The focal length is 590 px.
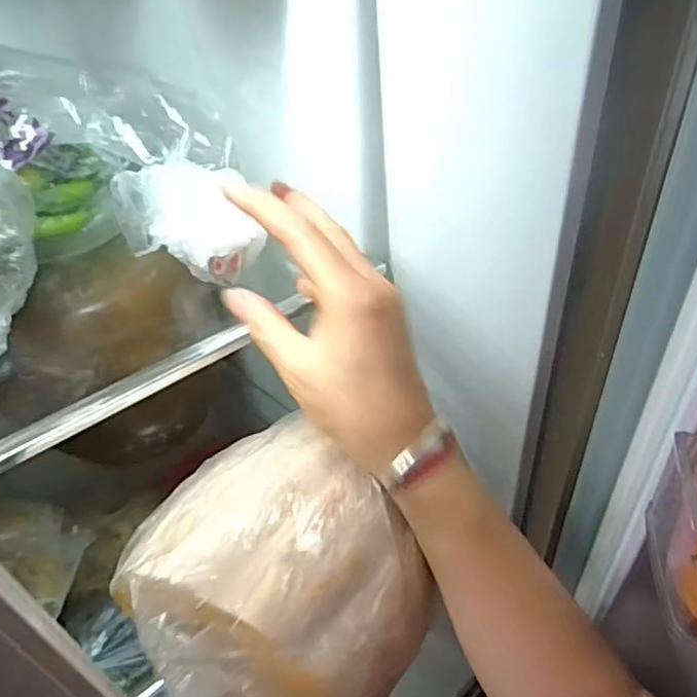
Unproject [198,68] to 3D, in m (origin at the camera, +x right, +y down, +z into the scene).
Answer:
(-0.105, -0.202, 0.497)

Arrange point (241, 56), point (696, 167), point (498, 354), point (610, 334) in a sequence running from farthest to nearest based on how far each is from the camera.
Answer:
point (241, 56) > point (498, 354) > point (610, 334) > point (696, 167)

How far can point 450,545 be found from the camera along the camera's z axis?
290 mm

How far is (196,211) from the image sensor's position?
374 mm

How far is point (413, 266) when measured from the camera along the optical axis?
40.5 centimetres

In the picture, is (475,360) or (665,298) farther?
(475,360)

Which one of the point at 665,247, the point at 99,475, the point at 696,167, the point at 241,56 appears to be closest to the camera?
the point at 696,167

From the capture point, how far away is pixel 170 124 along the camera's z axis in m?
0.520

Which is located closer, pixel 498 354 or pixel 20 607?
pixel 20 607

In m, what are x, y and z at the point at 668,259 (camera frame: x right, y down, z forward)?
(0.147, -0.041, 0.259)

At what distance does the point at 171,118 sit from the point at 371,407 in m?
0.347

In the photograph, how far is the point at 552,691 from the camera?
28.9 centimetres

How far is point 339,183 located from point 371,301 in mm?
168

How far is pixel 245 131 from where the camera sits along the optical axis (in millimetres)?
491

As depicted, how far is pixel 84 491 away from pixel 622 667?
2.243ft

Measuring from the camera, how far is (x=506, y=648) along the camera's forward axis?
297 millimetres

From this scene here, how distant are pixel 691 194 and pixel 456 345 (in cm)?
18.9

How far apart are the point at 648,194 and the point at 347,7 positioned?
194 mm

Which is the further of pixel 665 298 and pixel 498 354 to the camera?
pixel 498 354

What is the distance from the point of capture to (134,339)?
53.8cm

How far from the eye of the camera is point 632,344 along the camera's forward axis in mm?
294

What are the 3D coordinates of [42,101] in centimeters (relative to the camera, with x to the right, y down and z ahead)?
(-20.3, -16.3, 47.3)

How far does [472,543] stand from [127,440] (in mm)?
414
